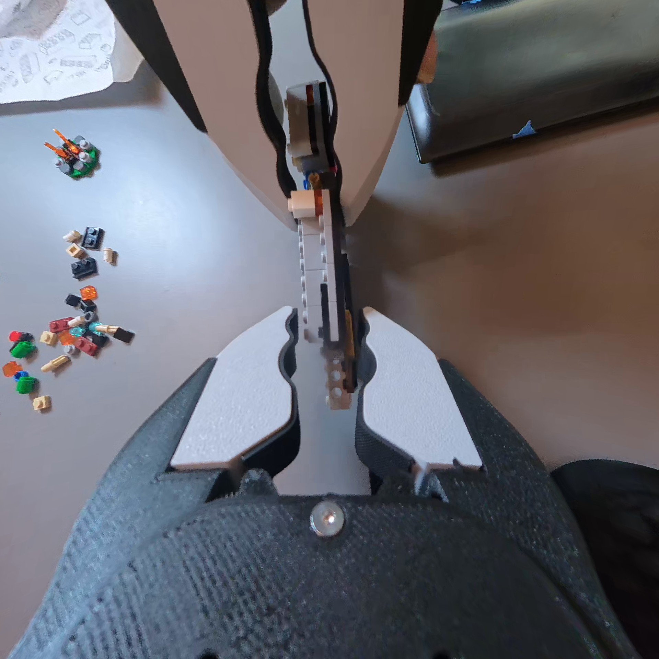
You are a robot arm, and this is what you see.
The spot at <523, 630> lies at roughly 38 millimeters from the camera.
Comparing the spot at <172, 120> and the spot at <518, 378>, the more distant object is the spot at <172, 120>.
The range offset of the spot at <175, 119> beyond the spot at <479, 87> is 43 millimeters.
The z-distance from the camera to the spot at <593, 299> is 163 millimeters.
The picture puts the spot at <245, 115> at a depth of 97 millimeters.
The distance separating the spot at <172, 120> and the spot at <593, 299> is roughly 322 millimeters.
